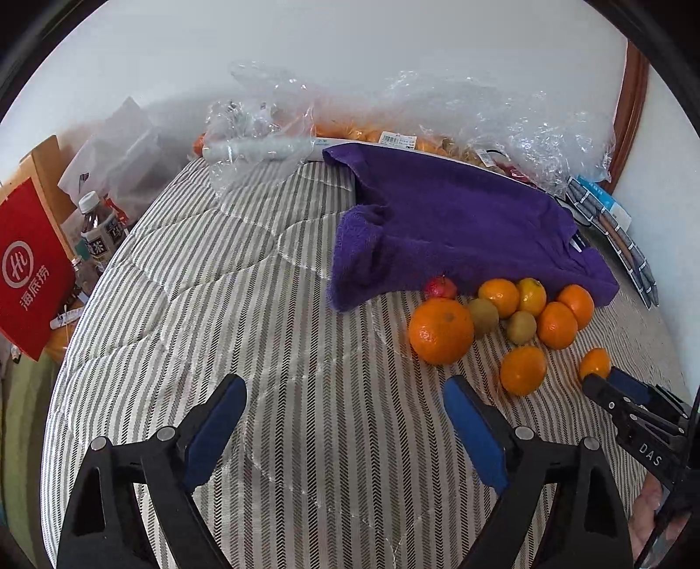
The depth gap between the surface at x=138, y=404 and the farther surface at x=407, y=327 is 6 cm.
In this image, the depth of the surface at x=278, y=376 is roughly 14 cm.
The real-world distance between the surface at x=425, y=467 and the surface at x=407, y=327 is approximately 9 cm.
